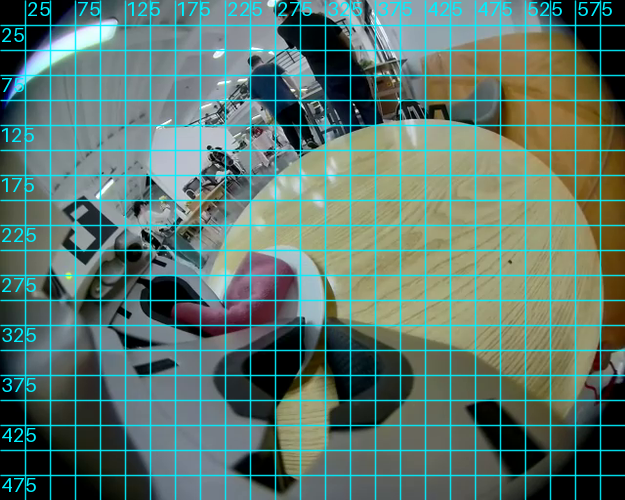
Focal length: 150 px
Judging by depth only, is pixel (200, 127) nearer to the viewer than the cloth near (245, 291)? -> no
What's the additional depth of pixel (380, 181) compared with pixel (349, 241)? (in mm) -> Just about 30 millimetres.
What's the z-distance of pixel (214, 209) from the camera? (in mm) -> 3223 millimetres from the camera.
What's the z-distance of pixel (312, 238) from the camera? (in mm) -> I'd estimate 175 millimetres.
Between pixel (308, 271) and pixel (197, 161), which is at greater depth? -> Pixel (197, 161), I'd say.
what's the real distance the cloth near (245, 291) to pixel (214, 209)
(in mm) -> Estimated: 4053 millimetres.
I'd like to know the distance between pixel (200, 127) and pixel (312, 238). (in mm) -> I'd say 6079 millimetres.
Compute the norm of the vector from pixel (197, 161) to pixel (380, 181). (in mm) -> Roughly 5634 millimetres.
